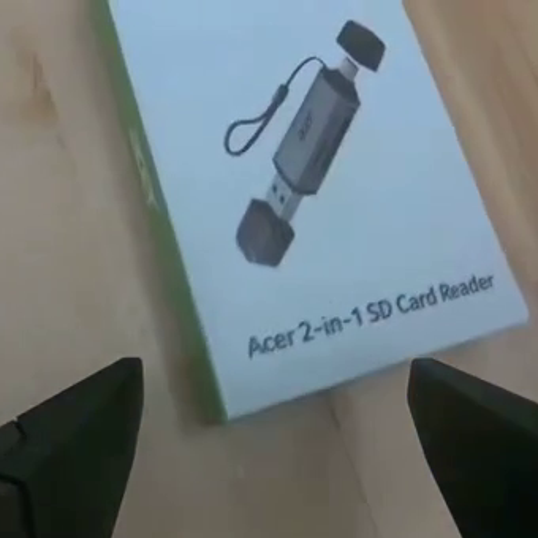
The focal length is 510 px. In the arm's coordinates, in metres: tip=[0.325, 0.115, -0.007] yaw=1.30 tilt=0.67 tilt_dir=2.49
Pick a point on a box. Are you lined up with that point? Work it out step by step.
Box: pixel (339, 268)
Where the gripper would land, going straight down: (279, 373)
Error right in the image ≈ 0.013 m
Error up in the image ≈ 0.023 m
Image right, in the arm's axes = (cos(yaw), sin(yaw)) = (cos(1.30), sin(1.30)) = (0.267, 0.964)
Image up, in the arm's axes = (-sin(yaw), cos(yaw)) = (-0.964, 0.267)
Move = error right × image right + error up × image up = 0.013 × (0.267, 0.964) + 0.023 × (-0.964, 0.267) = (-0.019, 0.019) m
Target = tip + move = (0.325, 0.115) + (-0.019, 0.019) = (0.306, 0.134) m
Distance to move = √((-0.019)² + 0.019²) = 0.027 m
Lined up (within 0.02 m)? 0.027 ≥ 0.02, so no
